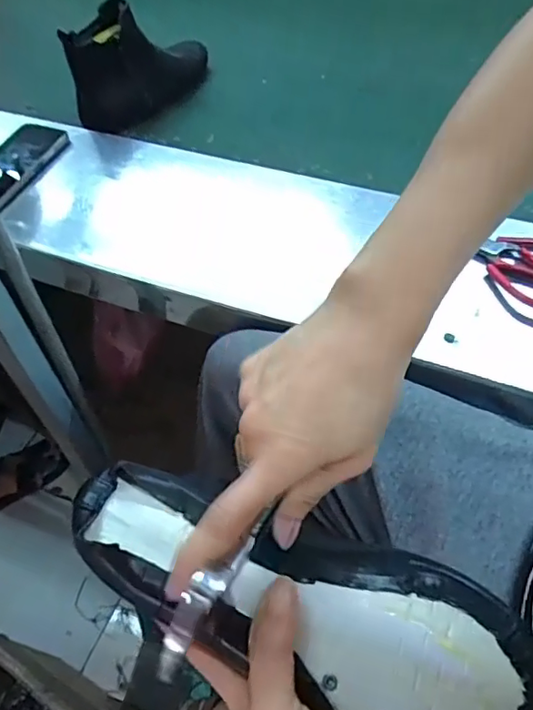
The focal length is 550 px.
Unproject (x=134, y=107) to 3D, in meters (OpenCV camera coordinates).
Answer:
(-0.191, -0.356, 0.780)

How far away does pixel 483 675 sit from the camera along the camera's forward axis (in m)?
0.267

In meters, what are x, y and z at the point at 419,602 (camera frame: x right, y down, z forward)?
(0.077, 0.124, 0.278)

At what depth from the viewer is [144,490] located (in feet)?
1.023

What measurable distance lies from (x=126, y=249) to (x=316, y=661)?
54.7cm

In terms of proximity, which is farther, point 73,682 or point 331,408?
point 73,682

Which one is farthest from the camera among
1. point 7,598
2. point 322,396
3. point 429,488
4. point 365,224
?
point 7,598

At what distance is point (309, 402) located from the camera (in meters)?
0.255

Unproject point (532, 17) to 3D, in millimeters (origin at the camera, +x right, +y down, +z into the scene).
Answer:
(133, -169, 274)

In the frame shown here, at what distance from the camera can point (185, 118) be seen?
83.4cm

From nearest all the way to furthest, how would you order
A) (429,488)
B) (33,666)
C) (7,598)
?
(429,488), (33,666), (7,598)

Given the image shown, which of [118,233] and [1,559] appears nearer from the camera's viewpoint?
[118,233]

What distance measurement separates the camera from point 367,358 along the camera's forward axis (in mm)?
255

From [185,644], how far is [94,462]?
482 mm

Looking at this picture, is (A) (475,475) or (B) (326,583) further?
(A) (475,475)

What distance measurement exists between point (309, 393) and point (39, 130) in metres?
0.683

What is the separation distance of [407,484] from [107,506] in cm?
25.2

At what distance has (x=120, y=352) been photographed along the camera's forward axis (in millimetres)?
1026

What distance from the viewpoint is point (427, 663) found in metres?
0.265

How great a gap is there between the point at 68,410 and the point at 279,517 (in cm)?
42.0

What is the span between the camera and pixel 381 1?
117.0cm

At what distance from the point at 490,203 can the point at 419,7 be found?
45.02 inches

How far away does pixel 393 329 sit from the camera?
25.6 centimetres
